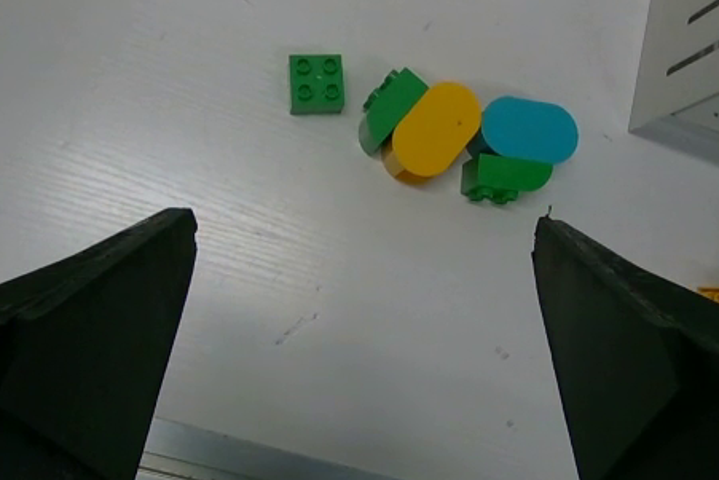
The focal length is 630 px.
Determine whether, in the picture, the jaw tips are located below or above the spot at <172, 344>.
above

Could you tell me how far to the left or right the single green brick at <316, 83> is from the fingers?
0.04m left

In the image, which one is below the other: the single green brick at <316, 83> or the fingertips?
the fingertips

